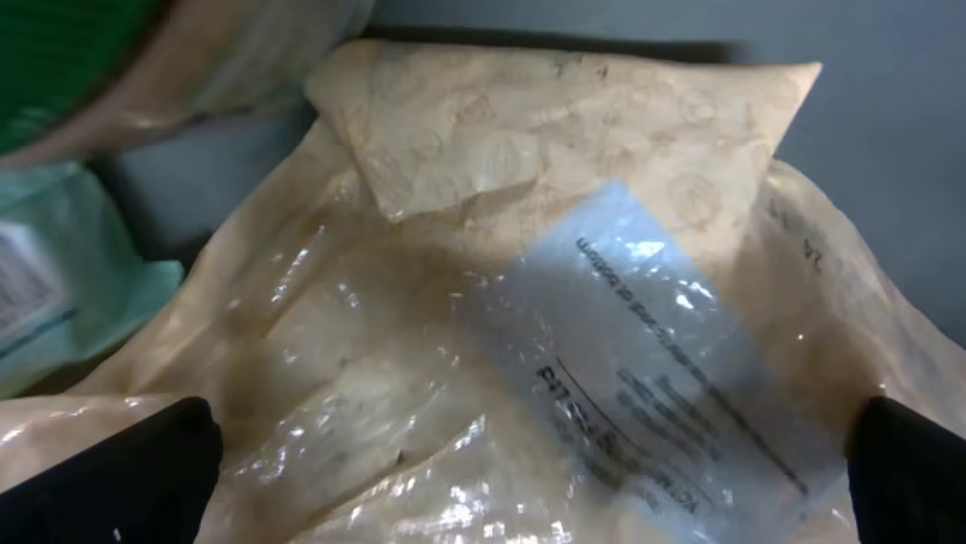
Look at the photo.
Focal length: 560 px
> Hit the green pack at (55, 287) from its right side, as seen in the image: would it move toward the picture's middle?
no
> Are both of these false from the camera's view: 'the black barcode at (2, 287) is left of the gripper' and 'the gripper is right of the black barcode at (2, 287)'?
no
